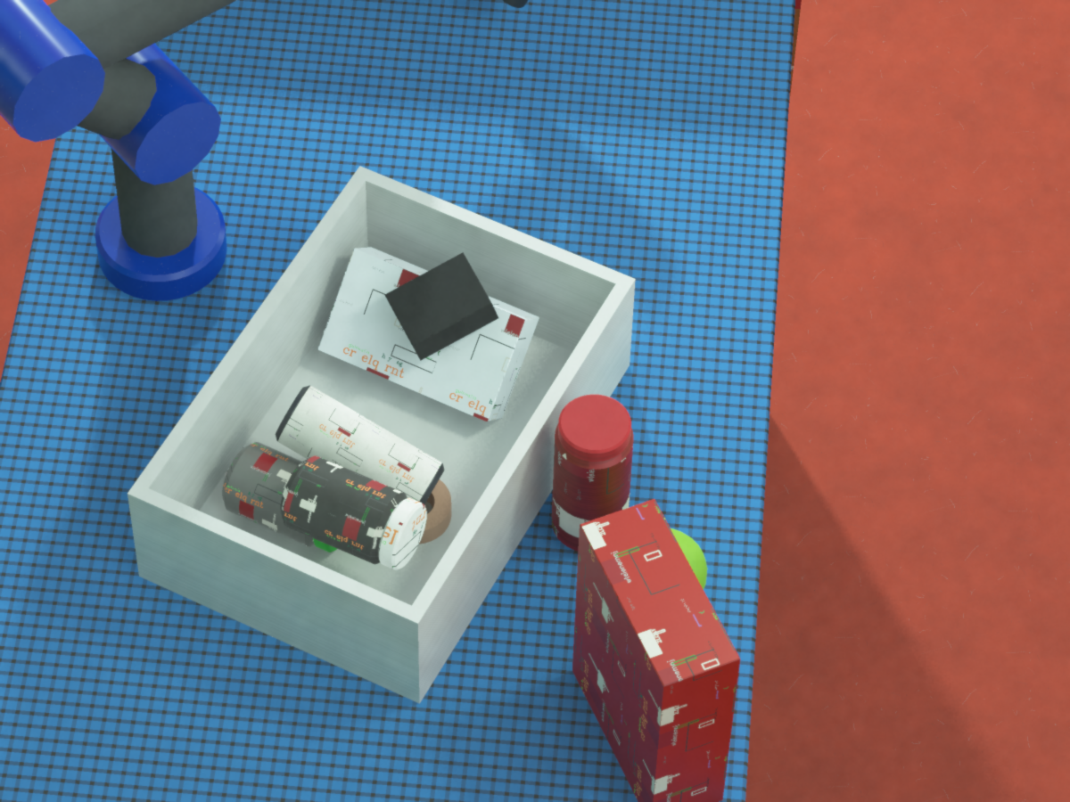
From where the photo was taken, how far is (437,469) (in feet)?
9.11

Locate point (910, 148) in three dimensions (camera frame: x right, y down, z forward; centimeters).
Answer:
(45.2, -30.4, 411.1)

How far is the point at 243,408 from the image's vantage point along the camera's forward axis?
2832mm

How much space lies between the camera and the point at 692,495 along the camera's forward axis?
2851mm

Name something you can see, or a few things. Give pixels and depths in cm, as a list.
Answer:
- box (390, 354): 287.3 cm

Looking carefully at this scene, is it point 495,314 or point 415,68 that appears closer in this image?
point 495,314

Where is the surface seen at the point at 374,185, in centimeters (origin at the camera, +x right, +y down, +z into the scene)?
(-13.6, -18.2, 288.8)

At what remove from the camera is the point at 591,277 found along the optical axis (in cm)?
283.8

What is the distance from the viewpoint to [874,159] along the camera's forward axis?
13.450 feet

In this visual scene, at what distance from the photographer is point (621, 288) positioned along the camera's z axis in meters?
2.83

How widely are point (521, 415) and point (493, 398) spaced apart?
0.05 meters

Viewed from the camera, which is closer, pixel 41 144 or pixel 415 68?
pixel 415 68

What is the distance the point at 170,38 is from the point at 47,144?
98.5 cm

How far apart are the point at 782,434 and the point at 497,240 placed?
1.06m

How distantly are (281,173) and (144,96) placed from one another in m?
0.29

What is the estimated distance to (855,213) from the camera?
13.289ft

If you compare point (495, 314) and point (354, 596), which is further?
point (495, 314)

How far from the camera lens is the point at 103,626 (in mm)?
2765
